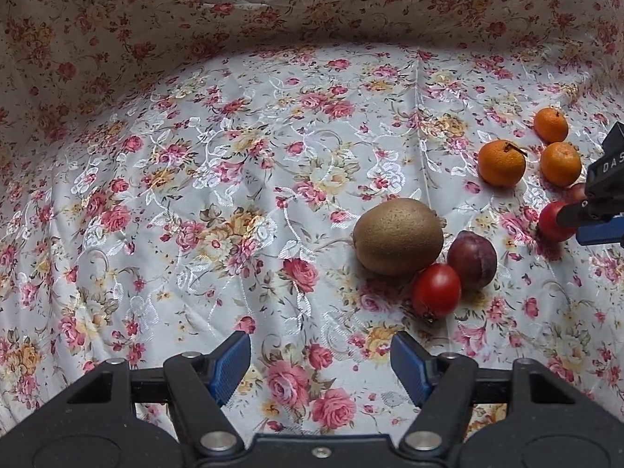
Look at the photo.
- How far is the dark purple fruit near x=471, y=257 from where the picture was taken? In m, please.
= 0.212
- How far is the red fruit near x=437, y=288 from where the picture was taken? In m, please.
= 0.203
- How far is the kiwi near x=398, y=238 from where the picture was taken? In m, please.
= 0.206
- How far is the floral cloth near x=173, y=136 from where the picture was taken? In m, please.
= 0.305
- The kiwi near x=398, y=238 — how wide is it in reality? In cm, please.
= 5.7
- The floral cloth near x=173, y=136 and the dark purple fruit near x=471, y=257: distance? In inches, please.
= 11.2
